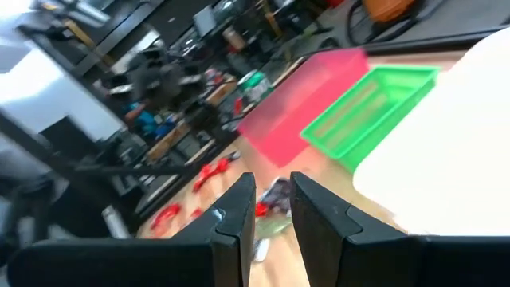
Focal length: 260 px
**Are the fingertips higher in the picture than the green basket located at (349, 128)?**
no

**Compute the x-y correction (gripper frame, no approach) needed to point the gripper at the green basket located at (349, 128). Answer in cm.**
13.1 right; 6.2 down

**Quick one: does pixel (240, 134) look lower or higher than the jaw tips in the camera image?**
higher

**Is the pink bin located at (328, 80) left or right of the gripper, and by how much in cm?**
11.4 right

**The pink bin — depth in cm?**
43.7

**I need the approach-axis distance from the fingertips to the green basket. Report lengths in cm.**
27.4

